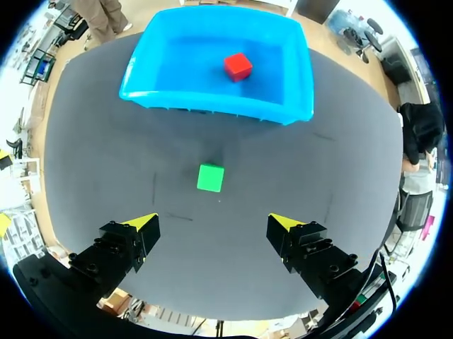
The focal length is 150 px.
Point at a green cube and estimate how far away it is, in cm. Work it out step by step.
Location: (210, 177)
Endpoints: (197, 175), (223, 180)
Size in pixels = sqrt((223 - 197)**2 + (180 - 175)**2) = 26 px
True size ~ 3.2 cm
Depth = focal length * true size / size in pixels = 150 * 3.2 / 26 = 18.5 cm
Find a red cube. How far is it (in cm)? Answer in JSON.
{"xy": [238, 67], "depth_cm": 16.7}
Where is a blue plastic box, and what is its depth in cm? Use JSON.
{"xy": [213, 57], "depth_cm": 19.6}
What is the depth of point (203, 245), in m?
0.22
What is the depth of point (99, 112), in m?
0.21
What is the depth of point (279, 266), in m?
0.22
